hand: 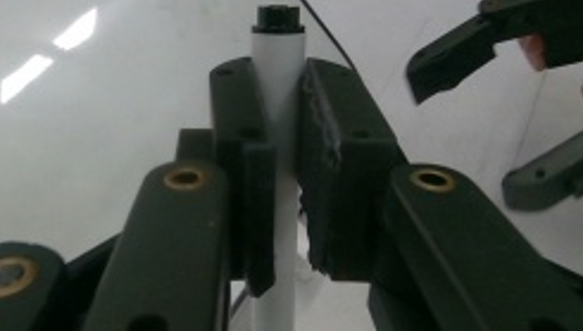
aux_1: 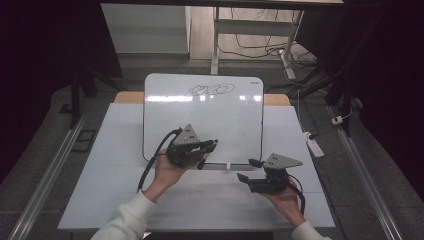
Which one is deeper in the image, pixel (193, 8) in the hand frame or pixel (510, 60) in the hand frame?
Pixel (510, 60) in the hand frame
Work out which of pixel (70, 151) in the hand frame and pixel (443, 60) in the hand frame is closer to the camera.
Pixel (70, 151) in the hand frame
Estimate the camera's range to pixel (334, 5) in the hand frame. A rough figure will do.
About 0.43 m
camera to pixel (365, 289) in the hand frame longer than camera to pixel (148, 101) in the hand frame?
Yes
